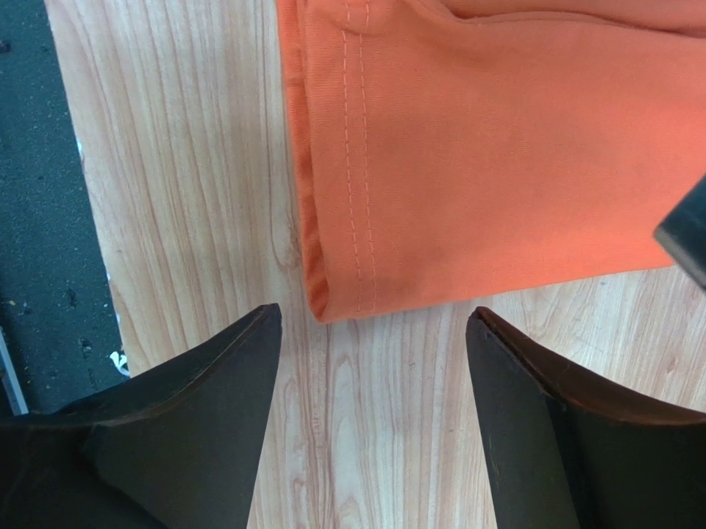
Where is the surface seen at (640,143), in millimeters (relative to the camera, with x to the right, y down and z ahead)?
(111, -46, 176)

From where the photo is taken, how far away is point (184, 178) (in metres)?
0.143

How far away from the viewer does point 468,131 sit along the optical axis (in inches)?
5.98

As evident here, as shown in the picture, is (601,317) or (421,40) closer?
(421,40)

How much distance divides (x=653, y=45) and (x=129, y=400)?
19.0cm

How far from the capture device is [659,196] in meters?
0.188

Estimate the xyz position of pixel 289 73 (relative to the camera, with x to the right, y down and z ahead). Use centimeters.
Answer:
(-1.8, -5.6, 13.9)

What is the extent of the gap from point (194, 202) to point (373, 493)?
0.154m

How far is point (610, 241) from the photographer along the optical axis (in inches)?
7.44

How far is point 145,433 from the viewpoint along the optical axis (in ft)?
0.221

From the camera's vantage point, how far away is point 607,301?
0.712 ft

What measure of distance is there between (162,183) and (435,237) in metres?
0.088

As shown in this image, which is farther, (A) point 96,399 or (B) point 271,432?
(B) point 271,432

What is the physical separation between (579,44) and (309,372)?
14.8 cm

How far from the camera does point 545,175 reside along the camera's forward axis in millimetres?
167

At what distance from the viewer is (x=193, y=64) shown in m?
0.132

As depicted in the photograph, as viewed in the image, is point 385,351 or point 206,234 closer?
point 206,234
